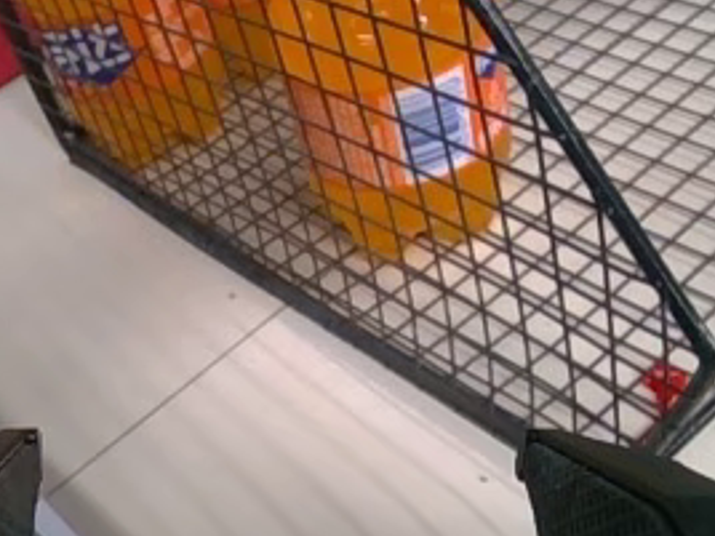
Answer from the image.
measured depth of the point at 441,49:
270mm.
measured depth of the point at 398,244:
304mm.
measured depth of the point at 324,516:
264mm.
measured depth of the point at 33,132:
422mm.
